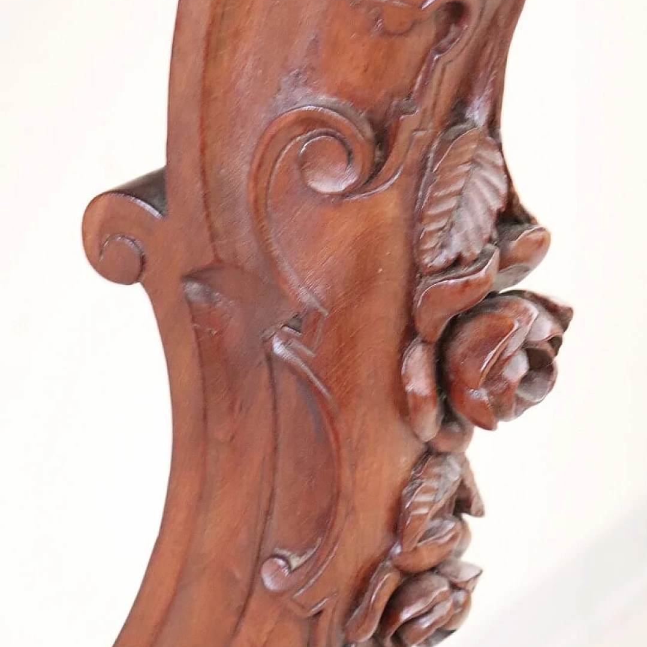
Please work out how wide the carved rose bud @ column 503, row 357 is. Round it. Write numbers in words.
Four centimetres
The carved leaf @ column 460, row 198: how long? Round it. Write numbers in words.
Five centimetres
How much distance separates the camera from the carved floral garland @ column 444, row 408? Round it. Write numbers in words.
Sixty-nine centimetres
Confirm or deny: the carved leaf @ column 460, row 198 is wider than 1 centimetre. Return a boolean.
True
